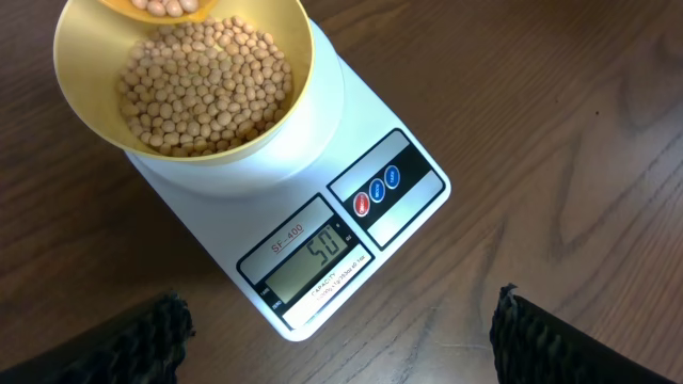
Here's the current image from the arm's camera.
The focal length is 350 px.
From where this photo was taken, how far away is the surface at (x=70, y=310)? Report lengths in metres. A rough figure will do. ~0.20 metres.
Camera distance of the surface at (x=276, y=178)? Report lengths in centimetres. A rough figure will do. ~21 centimetres.
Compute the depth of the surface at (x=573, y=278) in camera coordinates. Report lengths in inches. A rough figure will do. ~10 inches.
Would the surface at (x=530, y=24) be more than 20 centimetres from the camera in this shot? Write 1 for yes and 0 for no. 1
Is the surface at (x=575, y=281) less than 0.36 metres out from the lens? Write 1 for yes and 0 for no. 1
